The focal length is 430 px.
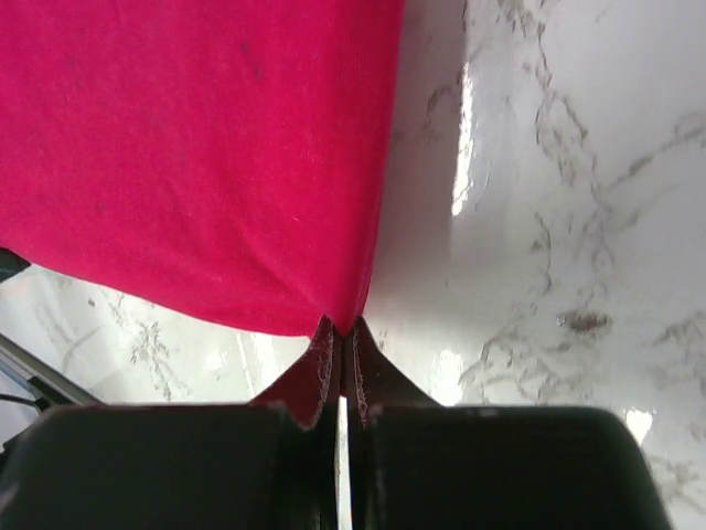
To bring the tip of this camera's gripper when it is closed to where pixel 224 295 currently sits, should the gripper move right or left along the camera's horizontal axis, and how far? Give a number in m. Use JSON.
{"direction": "left", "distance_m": 0.054}

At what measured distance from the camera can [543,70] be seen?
0.10 meters

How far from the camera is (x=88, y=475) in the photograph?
31mm

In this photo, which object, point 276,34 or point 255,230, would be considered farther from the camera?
point 255,230

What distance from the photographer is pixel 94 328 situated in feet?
1.15

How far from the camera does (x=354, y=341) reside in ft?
0.38

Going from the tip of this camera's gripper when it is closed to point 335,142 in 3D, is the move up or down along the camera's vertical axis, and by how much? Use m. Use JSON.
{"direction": "up", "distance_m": 0.059}

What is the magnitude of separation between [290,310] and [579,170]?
115mm

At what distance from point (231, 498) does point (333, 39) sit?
12.0cm

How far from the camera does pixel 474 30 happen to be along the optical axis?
107 mm

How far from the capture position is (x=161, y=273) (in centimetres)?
20.7

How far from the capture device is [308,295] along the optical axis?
0.16m

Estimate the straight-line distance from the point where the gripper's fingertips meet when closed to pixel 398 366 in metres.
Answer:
0.04

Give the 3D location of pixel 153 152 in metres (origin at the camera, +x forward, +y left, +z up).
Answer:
(0.182, 0.084, 0.048)

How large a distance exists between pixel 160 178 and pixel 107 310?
0.590 feet

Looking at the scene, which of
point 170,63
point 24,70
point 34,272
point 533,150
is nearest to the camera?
point 533,150

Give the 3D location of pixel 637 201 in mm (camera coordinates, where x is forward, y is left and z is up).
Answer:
(103, -69, 16)

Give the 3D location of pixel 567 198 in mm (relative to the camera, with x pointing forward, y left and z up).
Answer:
(111, -56, 18)

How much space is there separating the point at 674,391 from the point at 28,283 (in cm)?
48.3

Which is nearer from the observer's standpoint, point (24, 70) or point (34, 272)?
point (24, 70)

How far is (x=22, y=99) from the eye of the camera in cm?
20.8

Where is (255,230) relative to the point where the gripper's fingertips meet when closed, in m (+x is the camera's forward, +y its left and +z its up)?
(0.019, 0.035, 0.035)

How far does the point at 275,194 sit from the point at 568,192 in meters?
0.10

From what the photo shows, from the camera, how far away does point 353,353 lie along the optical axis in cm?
10.7

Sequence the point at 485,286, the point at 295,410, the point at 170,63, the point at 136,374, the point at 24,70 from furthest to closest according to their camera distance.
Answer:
1. the point at 136,374
2. the point at 24,70
3. the point at 170,63
4. the point at 485,286
5. the point at 295,410

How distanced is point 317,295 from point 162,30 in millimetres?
110

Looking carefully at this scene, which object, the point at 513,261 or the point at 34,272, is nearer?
the point at 513,261
